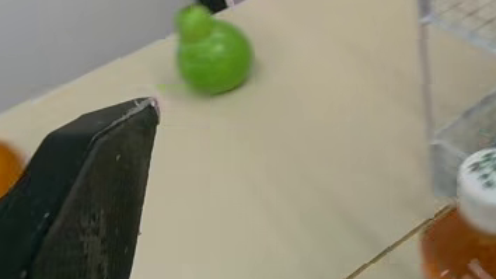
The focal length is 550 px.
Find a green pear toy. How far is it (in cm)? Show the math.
Location: (213, 58)
Edge pixels: (215, 18), (215, 93)
Span in pixels = 93 − 18 = 75 px
Physical span ≈ 7.0 cm
Depth = focal length × physical span ÷ span in pixels = 550 × 7.0 ÷ 75 = 51.3 cm
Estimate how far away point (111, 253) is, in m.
0.076
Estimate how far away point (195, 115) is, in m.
0.514
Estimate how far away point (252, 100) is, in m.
0.518
